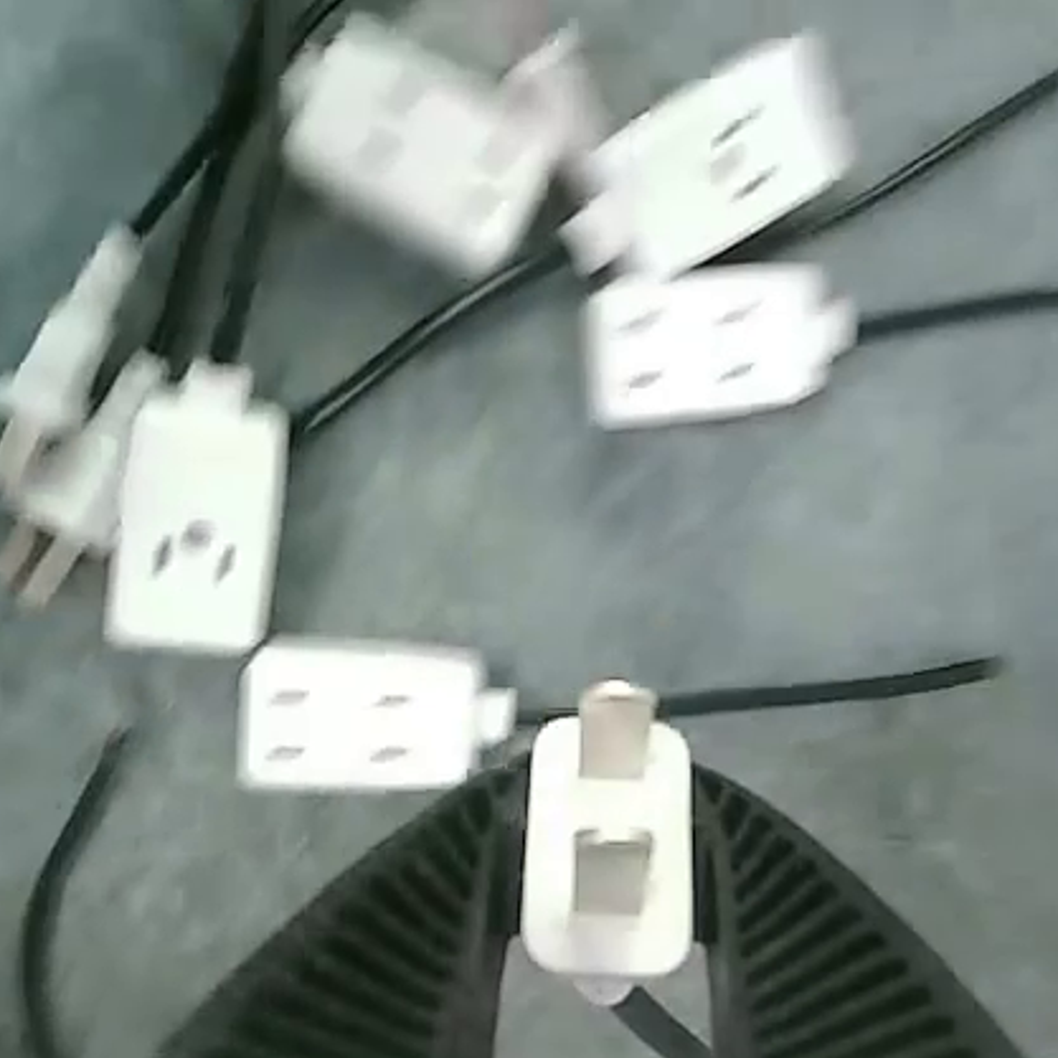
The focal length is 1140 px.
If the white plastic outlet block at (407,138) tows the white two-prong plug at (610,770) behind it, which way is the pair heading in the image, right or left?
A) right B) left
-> B)
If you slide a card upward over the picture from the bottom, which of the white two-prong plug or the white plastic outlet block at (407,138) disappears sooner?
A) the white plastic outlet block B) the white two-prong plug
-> B)
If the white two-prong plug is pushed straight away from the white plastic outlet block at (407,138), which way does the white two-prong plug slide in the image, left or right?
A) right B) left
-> A)
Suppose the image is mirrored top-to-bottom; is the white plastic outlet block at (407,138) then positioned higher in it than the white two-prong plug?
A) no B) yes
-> A)
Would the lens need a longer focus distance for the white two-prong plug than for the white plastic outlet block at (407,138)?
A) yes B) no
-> B)
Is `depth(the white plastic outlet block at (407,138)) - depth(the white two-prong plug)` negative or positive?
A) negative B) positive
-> B)
